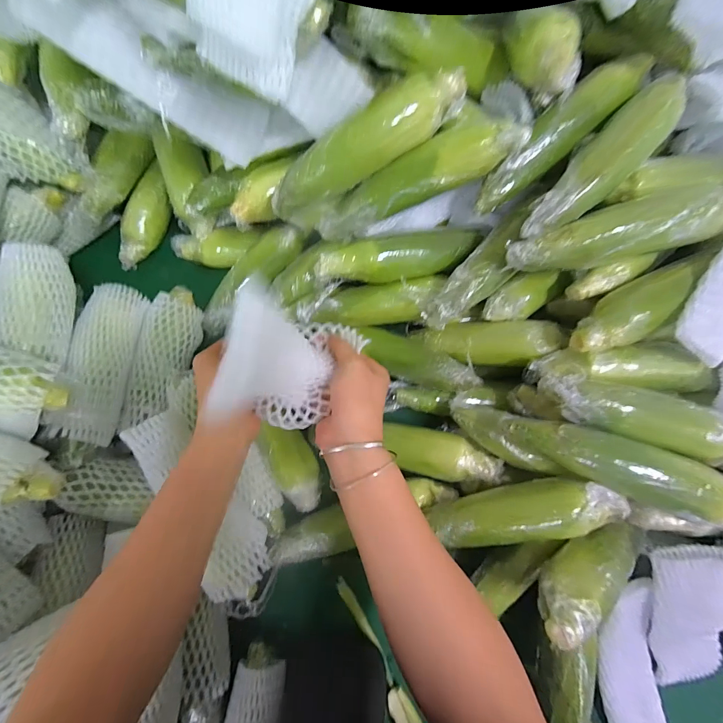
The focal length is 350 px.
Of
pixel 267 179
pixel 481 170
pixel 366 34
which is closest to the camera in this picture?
pixel 366 34

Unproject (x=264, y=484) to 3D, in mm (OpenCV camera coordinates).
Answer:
(-121, 154, 442)

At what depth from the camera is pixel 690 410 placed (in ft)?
1.17

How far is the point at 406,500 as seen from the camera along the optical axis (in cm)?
27.8

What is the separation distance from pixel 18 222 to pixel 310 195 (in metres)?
0.41

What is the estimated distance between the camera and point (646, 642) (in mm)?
410

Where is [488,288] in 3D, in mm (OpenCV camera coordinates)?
(152, -87, 421)

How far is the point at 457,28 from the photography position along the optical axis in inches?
14.33

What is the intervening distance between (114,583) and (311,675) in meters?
0.31

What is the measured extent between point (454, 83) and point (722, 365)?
404 mm

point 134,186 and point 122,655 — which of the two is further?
point 134,186

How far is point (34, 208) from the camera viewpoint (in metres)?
0.48

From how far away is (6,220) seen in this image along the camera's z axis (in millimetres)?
454

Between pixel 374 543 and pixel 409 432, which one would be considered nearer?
pixel 374 543

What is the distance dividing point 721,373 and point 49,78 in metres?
0.81

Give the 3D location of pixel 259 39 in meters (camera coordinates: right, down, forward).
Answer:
(-0.073, -0.232, 0.253)

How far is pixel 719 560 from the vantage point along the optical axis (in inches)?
13.64

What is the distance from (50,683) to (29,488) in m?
0.19

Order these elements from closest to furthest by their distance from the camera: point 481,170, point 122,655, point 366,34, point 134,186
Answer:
point 122,655, point 366,34, point 481,170, point 134,186

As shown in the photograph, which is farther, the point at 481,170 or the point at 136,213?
the point at 136,213

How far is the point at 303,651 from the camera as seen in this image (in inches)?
16.93

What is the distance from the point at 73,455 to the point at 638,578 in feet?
2.07

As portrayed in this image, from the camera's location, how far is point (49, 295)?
15.95 inches
